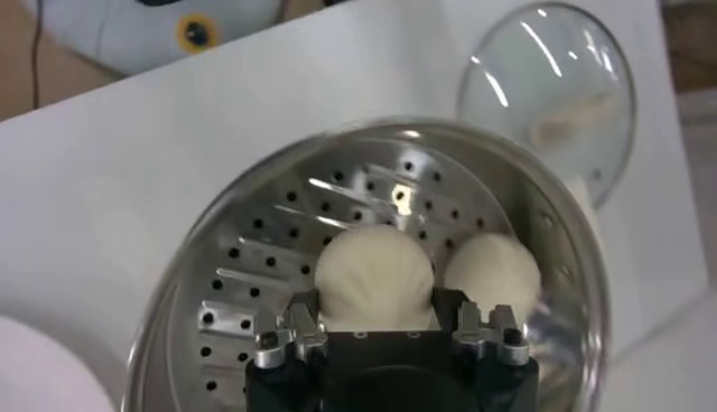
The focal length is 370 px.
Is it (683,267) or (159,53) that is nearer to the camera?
(683,267)

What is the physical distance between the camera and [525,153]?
0.213 metres

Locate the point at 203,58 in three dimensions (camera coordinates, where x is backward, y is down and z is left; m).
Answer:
(-0.359, -0.151, 0.155)

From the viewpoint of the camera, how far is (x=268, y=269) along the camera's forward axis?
0.250 meters

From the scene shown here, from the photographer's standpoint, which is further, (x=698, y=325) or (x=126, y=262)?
(x=698, y=325)

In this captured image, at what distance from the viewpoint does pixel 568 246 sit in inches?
10.01

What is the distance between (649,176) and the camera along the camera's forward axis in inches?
21.55

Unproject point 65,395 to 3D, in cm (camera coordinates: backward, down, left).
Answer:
(-34.0, 17.0, 27.5)

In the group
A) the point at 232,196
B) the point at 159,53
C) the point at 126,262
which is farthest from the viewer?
the point at 159,53

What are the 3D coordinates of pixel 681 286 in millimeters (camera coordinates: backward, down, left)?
(-589, 118, -516)

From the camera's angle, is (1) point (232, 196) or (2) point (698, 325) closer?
(1) point (232, 196)

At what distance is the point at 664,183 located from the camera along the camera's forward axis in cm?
56.0

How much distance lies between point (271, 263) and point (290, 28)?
10.24 inches

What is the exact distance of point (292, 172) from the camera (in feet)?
0.816

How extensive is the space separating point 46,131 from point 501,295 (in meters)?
0.409

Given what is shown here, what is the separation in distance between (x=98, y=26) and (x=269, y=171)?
851mm

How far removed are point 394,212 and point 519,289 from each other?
10.4cm

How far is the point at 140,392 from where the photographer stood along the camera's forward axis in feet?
0.631

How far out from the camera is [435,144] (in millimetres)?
271

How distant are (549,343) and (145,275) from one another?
36.9 centimetres

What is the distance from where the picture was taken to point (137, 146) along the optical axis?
0.349 meters

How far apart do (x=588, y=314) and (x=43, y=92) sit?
1149 mm

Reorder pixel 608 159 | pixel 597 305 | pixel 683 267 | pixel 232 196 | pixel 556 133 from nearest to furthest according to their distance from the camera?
pixel 232 196, pixel 597 305, pixel 556 133, pixel 608 159, pixel 683 267
